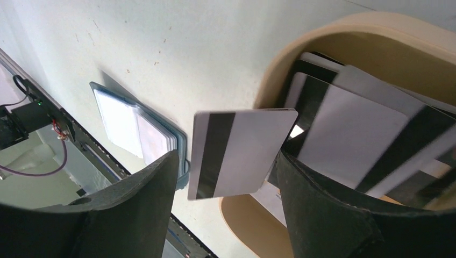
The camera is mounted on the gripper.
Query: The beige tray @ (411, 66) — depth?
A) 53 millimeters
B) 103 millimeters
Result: B) 103 millimeters
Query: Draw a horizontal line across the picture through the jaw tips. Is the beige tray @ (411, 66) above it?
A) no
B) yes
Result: B) yes
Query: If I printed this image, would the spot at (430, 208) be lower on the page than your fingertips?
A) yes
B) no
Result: A) yes
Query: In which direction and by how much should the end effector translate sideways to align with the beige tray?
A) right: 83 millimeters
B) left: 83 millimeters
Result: A) right: 83 millimeters
